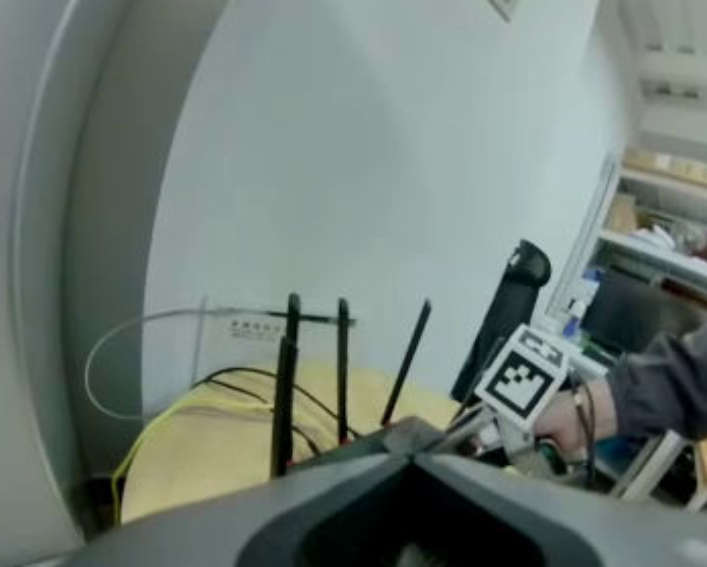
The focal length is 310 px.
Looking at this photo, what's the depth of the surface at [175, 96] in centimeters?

37.9 centimeters

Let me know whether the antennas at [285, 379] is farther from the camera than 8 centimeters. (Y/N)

Y

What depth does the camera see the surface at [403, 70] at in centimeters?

50.1 centimeters

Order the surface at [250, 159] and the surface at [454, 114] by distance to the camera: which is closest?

the surface at [250, 159]

